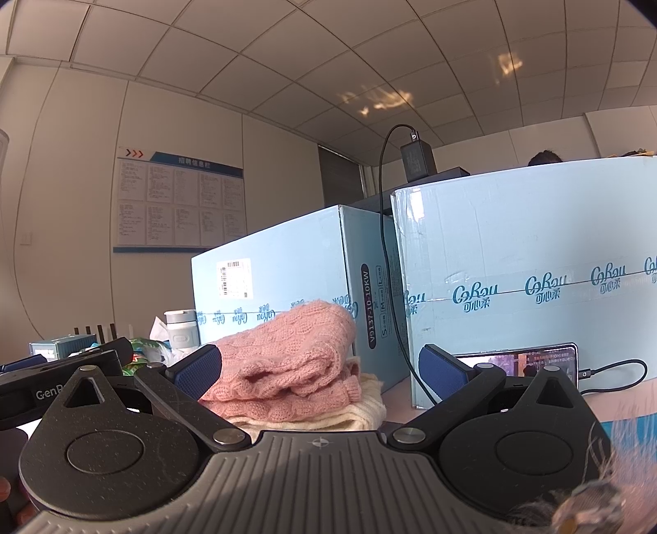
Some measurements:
Operator: Is the spot at (66, 347) more in the foreground than the spot at (228, 189)?
Robot: Yes
Operator: How far are the spot at (129, 270) and the spot at (430, 414) from each other (m)? Just the number.
Robot: 2.15
Operator: Point to the cream garment.
Robot: (361, 405)
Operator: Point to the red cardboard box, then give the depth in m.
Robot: Not in view
